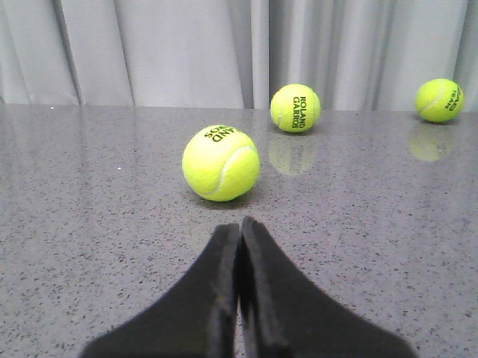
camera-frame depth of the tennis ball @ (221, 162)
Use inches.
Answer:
Roughly 11.6in.
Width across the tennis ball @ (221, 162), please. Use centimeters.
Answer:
Approximately 6.5cm.
